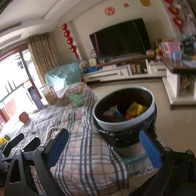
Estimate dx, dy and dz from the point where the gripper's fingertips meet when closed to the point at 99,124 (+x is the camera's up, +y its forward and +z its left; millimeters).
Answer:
(-31, 129, 3)

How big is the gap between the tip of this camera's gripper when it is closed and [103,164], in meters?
0.10

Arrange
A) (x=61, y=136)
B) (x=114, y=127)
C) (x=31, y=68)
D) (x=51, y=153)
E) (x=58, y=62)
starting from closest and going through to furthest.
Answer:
(x=51, y=153)
(x=61, y=136)
(x=114, y=127)
(x=31, y=68)
(x=58, y=62)

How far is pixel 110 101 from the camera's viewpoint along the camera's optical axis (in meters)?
0.37

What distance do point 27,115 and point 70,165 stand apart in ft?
2.08

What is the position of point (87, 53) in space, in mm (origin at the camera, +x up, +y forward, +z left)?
(1191, 2284, 294)

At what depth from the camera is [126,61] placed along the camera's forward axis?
1.61 metres

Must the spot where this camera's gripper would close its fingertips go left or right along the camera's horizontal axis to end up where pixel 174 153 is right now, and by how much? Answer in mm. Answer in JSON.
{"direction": "right", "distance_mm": 58}

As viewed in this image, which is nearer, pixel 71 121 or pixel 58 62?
pixel 71 121

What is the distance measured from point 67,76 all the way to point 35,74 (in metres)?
1.33

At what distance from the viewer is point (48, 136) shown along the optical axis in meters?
0.31

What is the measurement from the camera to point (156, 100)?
0.98 metres

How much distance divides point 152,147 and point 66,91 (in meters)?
0.64

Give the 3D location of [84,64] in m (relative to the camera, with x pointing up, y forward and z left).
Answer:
(0.836, 2.232, 0.341)

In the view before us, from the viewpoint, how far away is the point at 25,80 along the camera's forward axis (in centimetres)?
296.2

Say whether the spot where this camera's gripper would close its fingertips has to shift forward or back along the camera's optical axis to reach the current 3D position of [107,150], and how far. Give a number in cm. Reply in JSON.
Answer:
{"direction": "forward", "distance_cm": 7.2}

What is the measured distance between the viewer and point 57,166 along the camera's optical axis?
0.593ft

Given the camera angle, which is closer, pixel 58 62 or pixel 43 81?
pixel 43 81

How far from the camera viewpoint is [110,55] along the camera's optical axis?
1.83 m

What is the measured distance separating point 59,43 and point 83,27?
3.585ft

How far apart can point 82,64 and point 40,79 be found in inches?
52.24

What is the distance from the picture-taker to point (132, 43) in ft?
4.71

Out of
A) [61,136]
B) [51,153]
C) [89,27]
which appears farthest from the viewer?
[89,27]

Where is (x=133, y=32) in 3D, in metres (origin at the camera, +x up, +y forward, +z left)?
(1.203, 1.293, -0.625)

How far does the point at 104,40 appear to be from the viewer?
168.2 centimetres

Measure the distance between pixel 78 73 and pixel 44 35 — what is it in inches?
77.88

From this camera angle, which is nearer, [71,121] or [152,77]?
[71,121]
